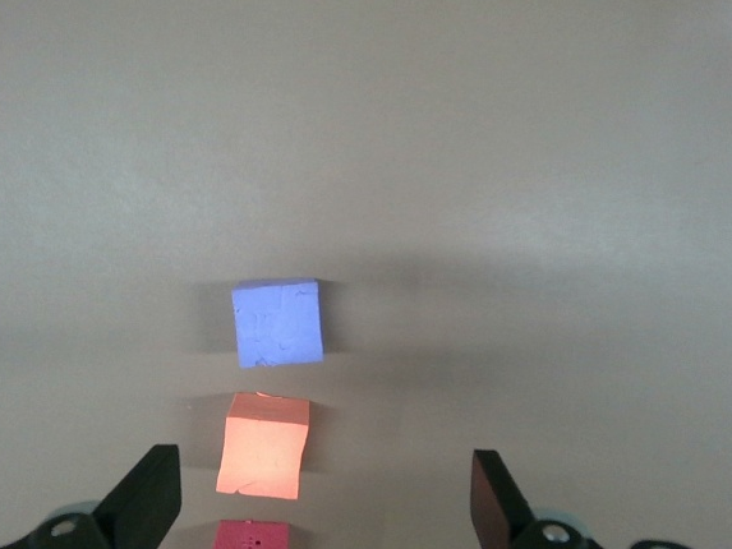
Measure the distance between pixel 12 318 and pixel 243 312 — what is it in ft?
0.652

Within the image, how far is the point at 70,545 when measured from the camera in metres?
0.096

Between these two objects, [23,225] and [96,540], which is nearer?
[96,540]

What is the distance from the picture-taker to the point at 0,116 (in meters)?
0.377

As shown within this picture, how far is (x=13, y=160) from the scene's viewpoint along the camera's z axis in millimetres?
380

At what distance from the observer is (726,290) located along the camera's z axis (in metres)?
0.473

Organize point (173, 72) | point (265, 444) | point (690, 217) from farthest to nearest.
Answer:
point (690, 217) > point (173, 72) > point (265, 444)

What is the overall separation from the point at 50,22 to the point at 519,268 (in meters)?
0.427

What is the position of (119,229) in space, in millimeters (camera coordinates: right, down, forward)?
(-199, -36, 395)

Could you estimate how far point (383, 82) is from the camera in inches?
16.34

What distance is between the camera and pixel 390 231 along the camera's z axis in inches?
16.74

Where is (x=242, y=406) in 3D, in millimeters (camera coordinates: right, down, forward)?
(-98, 105, 387)

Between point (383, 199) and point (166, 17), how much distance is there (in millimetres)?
223

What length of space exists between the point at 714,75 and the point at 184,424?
0.562 metres

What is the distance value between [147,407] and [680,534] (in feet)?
1.718

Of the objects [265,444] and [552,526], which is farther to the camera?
[265,444]

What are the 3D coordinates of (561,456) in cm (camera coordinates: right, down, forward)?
(18.4, 17.2, 46.2)

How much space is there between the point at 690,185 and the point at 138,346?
51.0cm

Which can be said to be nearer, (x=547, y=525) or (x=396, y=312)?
(x=547, y=525)

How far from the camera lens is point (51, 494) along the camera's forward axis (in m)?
0.402

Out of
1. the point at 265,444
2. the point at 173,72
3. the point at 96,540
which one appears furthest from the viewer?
the point at 173,72

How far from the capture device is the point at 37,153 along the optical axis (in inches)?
15.06

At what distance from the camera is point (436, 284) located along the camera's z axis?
0.434 meters
